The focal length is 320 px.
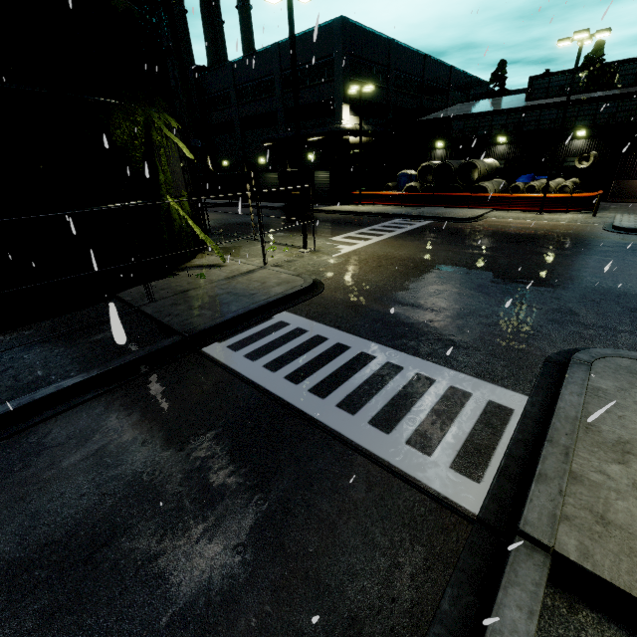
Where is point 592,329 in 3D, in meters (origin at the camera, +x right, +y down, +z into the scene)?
(6.83, 0.29, 7.94)

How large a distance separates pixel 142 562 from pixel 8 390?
574 cm

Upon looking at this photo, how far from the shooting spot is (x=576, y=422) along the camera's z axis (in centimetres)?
486

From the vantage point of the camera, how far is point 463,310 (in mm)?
9320

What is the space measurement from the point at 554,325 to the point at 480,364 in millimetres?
3072

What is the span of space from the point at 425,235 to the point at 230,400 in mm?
16343

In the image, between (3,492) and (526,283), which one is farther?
(526,283)

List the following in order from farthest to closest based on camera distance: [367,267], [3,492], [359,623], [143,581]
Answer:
[367,267] → [3,492] → [143,581] → [359,623]

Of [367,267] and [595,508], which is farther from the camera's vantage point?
[367,267]

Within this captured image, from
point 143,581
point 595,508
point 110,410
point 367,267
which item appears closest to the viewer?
point 143,581

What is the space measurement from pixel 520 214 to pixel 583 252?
1062 centimetres

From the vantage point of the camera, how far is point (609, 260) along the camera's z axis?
42.4ft

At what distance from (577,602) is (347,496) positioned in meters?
2.55

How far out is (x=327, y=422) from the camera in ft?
18.0

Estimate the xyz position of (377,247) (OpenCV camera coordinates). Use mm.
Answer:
(3103, -3729, 16688)

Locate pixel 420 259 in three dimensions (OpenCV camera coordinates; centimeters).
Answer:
(458, -266, 1431)

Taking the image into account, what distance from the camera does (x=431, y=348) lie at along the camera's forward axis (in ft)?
24.6

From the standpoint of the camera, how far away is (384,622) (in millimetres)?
3072

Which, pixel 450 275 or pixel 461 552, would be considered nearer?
pixel 461 552

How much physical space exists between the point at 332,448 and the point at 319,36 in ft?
119

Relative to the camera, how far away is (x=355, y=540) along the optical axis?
148 inches

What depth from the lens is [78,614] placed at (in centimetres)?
324

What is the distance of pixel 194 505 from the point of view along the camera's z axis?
13.9 ft
